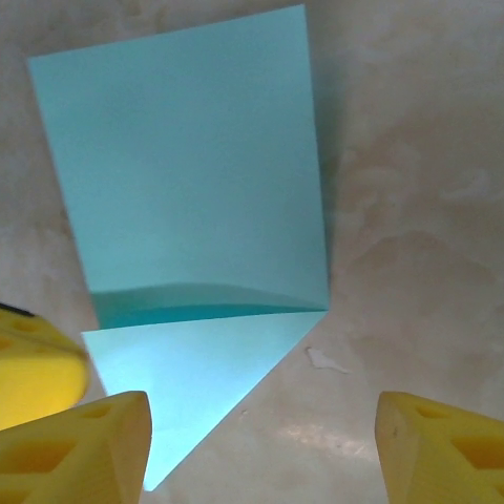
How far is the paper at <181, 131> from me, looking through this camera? 0.143 metres.
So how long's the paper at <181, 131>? 0.136 metres.
